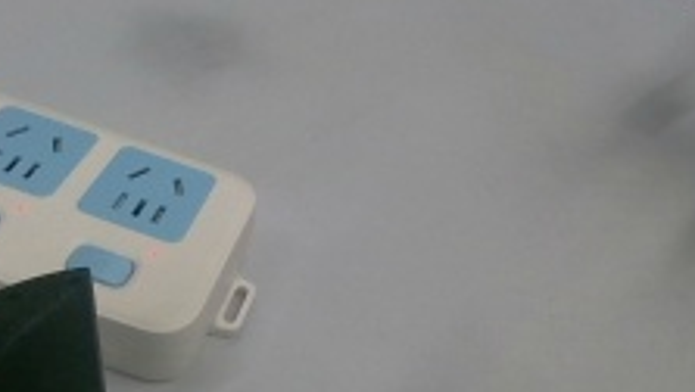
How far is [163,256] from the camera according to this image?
20.4cm

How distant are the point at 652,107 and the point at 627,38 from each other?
79 mm

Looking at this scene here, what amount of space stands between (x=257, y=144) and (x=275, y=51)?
0.075m

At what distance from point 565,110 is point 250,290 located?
0.226 metres

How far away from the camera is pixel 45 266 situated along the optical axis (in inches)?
7.57

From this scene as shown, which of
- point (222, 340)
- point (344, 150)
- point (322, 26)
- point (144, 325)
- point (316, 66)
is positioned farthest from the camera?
point (322, 26)

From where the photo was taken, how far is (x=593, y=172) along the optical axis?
0.341 metres

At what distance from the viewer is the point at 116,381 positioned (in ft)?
0.662

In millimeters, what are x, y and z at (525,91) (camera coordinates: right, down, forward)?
(99, -58, 380)

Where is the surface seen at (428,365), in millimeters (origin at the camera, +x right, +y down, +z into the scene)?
(28, 60, 232)

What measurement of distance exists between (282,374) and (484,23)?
28.7 centimetres

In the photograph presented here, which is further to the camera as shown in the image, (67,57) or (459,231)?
(67,57)

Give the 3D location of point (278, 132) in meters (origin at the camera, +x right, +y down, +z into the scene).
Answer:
(-0.030, -0.028, 0.305)

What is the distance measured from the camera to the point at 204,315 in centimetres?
19.9

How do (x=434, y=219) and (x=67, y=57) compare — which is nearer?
(x=434, y=219)

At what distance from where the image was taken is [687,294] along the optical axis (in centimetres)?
29.1

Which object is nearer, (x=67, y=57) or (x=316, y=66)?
(x=67, y=57)

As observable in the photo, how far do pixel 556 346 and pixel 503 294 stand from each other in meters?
0.029

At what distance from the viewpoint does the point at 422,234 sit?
10.97 inches

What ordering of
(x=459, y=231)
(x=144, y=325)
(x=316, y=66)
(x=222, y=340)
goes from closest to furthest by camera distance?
(x=144, y=325), (x=222, y=340), (x=459, y=231), (x=316, y=66)

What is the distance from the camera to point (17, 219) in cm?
20.2

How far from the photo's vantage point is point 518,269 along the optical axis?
0.278m

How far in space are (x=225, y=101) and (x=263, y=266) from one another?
0.318 ft
